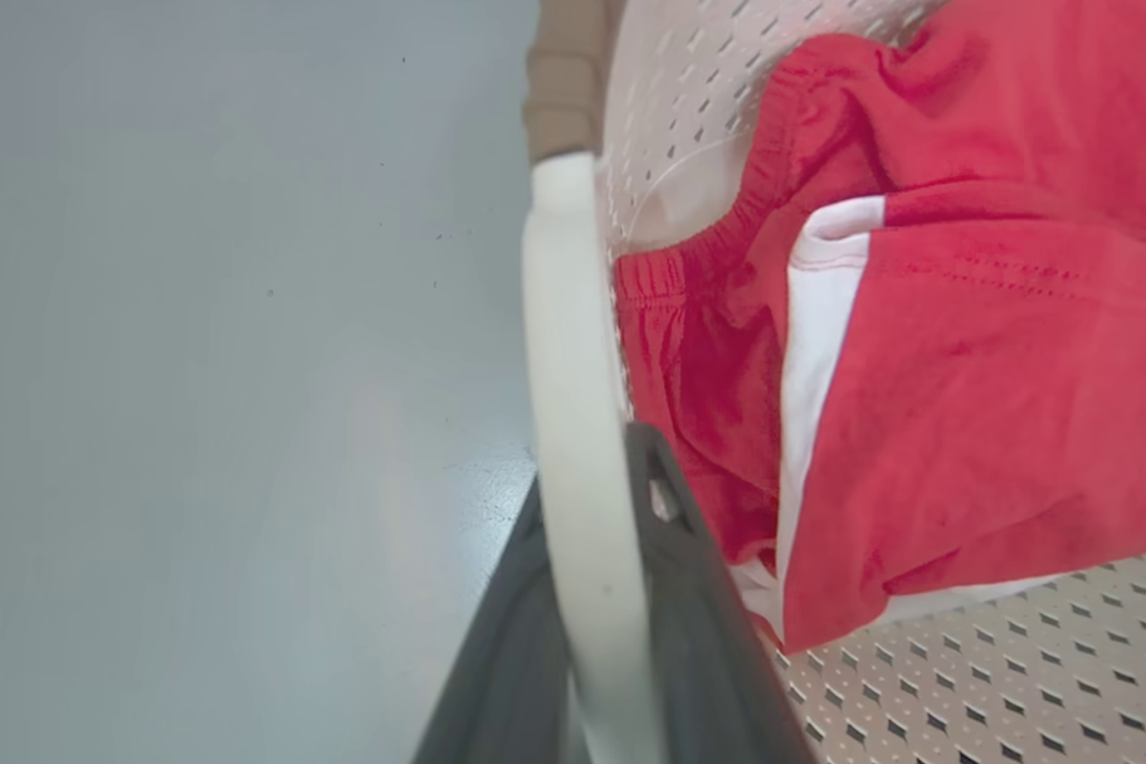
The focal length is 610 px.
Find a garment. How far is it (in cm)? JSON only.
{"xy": [970, 345], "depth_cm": 14.9}
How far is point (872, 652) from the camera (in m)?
0.194
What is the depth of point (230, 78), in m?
0.377
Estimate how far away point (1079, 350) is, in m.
0.140
